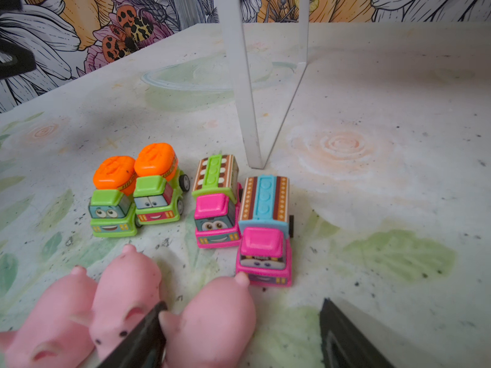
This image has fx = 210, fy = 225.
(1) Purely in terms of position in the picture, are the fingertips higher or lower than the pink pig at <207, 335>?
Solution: higher
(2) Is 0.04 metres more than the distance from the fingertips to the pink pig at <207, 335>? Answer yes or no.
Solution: yes
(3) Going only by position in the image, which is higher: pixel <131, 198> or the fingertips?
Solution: pixel <131, 198>
